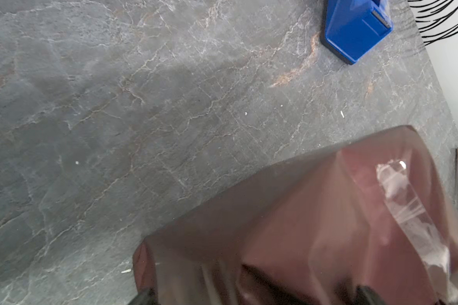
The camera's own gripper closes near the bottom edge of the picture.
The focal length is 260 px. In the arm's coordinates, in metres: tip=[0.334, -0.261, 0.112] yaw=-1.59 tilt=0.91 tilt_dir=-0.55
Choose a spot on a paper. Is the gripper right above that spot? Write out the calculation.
Paper: pixel (310, 219)
Going straight down, the gripper lands at: (256, 296)
Gap right in the image ≈ 0.012 m
Gap up in the image ≈ 0.025 m
Image right, in the arm's axes = (cos(yaw), sin(yaw)) = (cos(-1.59), sin(-1.59)) = (-0.019, -1.000)
Image up, in the arm's axes = (-sin(yaw), cos(yaw)) = (1.000, -0.019)
Move = gap right × image right + gap up × image up = 0.012 × (-0.019, -1.000) + 0.025 × (1.000, -0.019) = (0.025, -0.012) m
Target = tip + move = (0.334, -0.261) + (0.025, -0.012) = (0.359, -0.273) m
Distance to move = √(0.025² + (-0.012)²) = 0.028 m
Lined up (within 0.02 m)? 0.028 ≥ 0.02, so no
